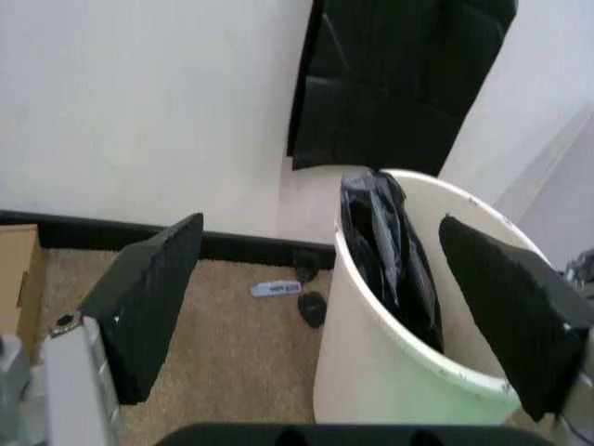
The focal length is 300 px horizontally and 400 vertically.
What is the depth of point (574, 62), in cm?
56.5
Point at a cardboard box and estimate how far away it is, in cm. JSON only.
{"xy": [21, 255], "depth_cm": 42.4}
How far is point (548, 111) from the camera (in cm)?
60.8
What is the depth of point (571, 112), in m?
0.623
